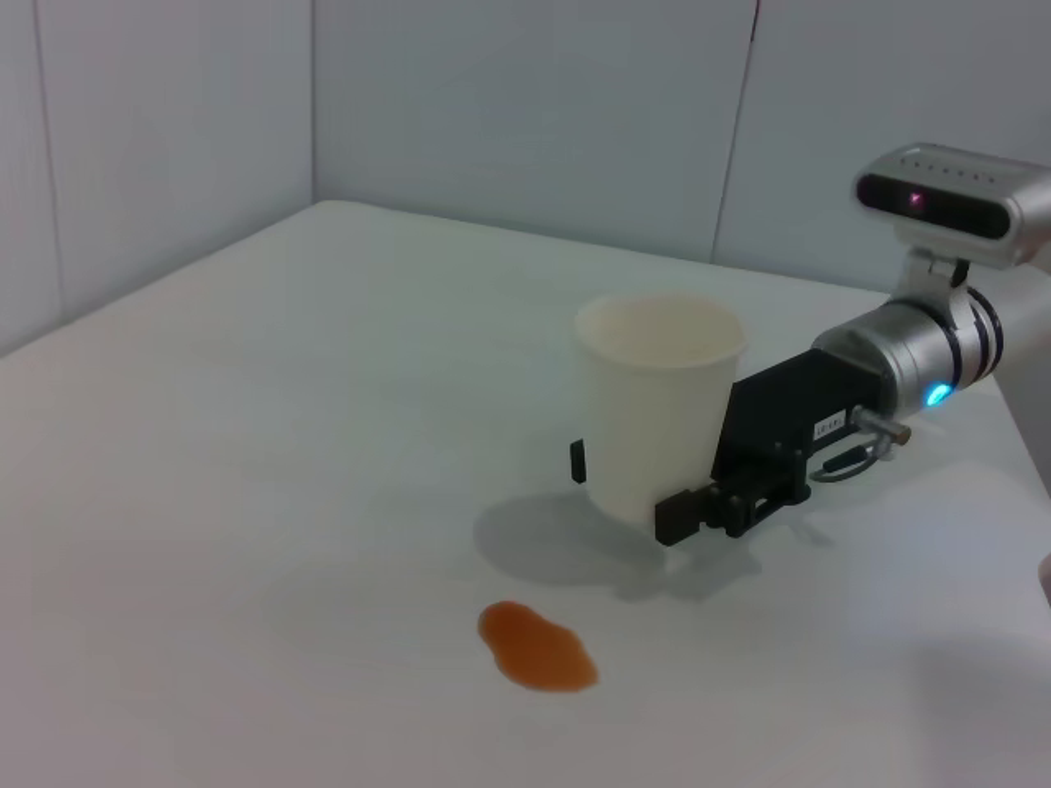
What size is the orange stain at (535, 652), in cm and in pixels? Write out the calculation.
Actual size ~ 5.4 cm
Edge pixels: (478, 621), (593, 684)
Apparent size = sqrt((593 - 478)**2 + (684 - 621)**2) = 131 px
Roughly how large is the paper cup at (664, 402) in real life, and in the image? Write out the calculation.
Actual size ~ 8.7 cm
Edge pixels: (657, 293), (671, 494)
Apparent size = sqrt((671 - 657)**2 + (494 - 293)**2) = 201 px
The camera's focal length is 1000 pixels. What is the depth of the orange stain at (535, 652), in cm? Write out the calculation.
Depth = focal length * actual size / apparent size = 1000 * 5.4 / 131 = 41.2 cm
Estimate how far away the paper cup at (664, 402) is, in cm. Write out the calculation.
Depth = focal length * actual size / apparent size = 1000 * 8.7 / 201 = 43.3 cm
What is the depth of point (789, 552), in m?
0.483
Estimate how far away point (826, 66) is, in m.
0.811
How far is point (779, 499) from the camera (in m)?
0.456
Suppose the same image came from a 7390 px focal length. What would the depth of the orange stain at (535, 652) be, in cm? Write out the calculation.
Depth = focal length * actual size / apparent size = 7390 * 5.4 / 131 = 304.6 cm
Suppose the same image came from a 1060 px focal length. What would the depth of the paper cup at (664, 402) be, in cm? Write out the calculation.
Depth = focal length * actual size / apparent size = 1060 * 8.7 / 201 = 45.9 cm
